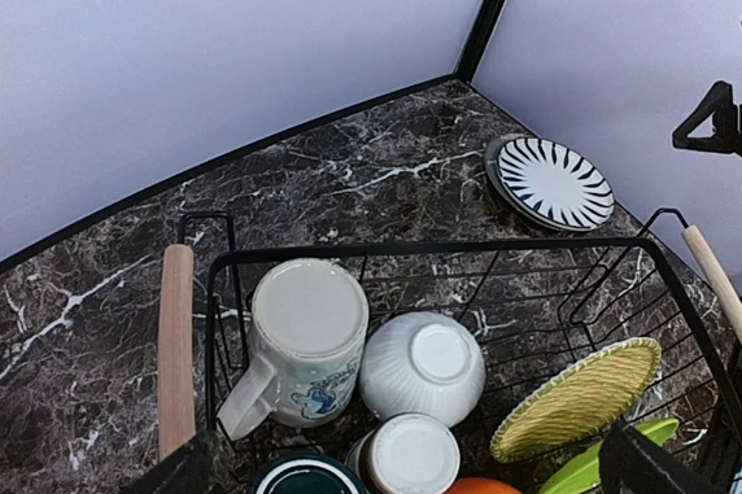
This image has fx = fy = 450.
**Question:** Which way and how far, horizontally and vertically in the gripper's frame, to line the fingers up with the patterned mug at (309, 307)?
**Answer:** To center the patterned mug at (309, 307) on the tool axis, the gripper moves 62mm left and 71mm down.

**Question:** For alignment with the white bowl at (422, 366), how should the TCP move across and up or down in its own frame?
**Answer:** To center the white bowl at (422, 366) on the tool axis, the gripper moves 11mm right and 158mm down.

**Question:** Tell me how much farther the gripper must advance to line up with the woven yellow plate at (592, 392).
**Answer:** In the pointing direction, the distance still to close between the jaws and the woven yellow plate is 211mm.

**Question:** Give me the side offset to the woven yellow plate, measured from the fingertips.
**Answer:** I need to move sideways to line up with the woven yellow plate, and the move is 171mm right.

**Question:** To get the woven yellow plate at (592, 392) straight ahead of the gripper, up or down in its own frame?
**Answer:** For pointing at the woven yellow plate at (592, 392), the required vertical shift in the tool frame is down.

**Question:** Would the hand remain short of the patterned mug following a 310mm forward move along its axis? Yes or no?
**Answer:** no

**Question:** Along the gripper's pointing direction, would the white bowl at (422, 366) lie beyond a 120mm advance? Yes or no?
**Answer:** yes

